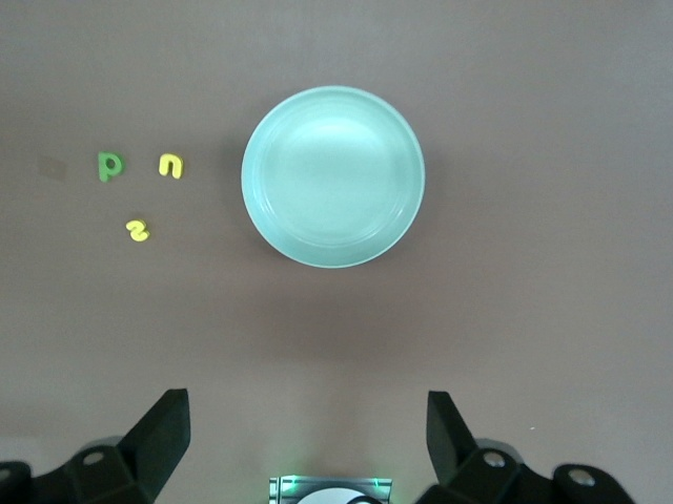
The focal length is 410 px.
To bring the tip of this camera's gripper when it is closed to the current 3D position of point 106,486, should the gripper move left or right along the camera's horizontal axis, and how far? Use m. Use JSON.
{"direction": "left", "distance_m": 0.041}

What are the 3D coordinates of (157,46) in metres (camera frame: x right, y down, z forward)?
(-0.184, -0.210, 0.408)

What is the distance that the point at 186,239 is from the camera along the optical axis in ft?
1.59

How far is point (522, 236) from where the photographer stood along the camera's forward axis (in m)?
0.50

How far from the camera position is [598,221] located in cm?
49.1

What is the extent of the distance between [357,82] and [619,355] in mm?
514

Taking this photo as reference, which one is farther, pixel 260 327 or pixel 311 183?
pixel 260 327

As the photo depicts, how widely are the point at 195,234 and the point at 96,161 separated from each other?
13.2cm

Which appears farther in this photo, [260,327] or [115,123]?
[260,327]

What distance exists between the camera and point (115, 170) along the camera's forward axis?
44.6 cm

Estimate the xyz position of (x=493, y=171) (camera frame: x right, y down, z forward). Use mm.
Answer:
(177, -94, 465)

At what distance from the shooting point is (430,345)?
54.8 centimetres

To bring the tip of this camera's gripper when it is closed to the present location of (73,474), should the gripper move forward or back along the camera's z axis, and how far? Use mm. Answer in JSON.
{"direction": "back", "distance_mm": 66}

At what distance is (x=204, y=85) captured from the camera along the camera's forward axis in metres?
0.42

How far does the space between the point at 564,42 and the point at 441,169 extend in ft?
0.58

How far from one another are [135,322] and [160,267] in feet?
0.30

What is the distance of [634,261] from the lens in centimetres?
51.2

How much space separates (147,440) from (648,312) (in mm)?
634

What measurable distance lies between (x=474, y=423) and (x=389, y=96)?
47.8 cm

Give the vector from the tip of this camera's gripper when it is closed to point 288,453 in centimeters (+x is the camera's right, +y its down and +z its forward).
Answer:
(-6.6, 24.3, 45.0)

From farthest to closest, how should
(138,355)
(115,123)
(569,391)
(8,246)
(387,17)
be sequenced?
(569,391), (138,355), (8,246), (115,123), (387,17)

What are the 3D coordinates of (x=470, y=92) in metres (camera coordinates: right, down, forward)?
(0.141, -0.172, 0.433)

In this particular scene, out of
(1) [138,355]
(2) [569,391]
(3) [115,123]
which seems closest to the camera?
(3) [115,123]

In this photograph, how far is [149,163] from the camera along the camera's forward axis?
45.1 centimetres

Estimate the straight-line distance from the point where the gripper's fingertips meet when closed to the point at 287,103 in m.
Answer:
0.33

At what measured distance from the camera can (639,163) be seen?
1.532ft
